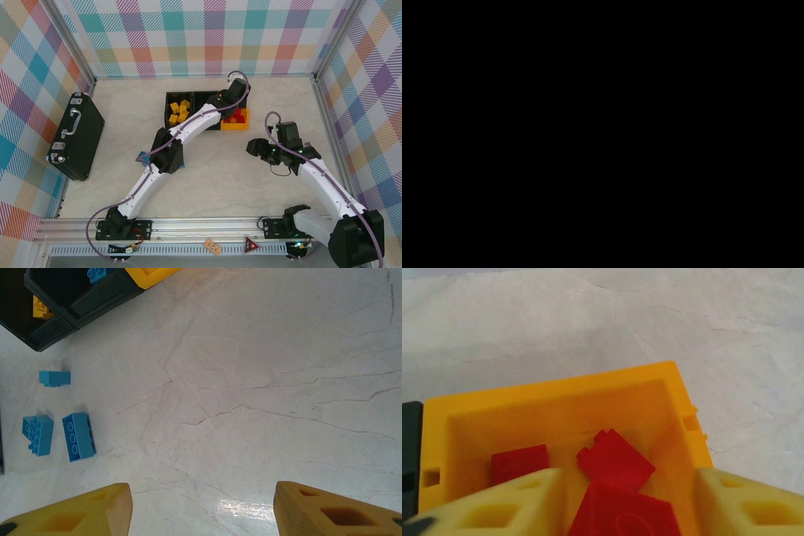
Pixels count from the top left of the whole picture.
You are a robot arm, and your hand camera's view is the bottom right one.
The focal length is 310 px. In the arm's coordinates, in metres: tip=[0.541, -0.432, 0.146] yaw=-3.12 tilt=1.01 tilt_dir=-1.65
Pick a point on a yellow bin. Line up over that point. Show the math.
Yellow bin: at (561, 386)
Going straight down, the gripper lands at: (598, 520)
Gap right in the picture ≈ -0.026 m
Gap up in the picture ≈ 0.052 m
Picture right, in the arm's axes = (cos(yaw), sin(yaw)) = (cos(-3.12), sin(-3.12)) = (-1.000, -0.022)
Picture up, in the arm's axes = (-sin(yaw), cos(yaw)) = (0.022, -1.000)
Move = gap right × picture right + gap up × picture up = -0.026 × (-1.000, -0.022) + 0.052 × (0.022, -1.000) = (0.027, -0.051) m
Target = tip + move = (0.541, -0.432) + (0.027, -0.051) = (0.568, -0.483) m
Distance to move = √(0.027² + (-0.051)²) = 0.058 m
Lined up already (within 0.02 m)? 0.058 ≥ 0.02, so no
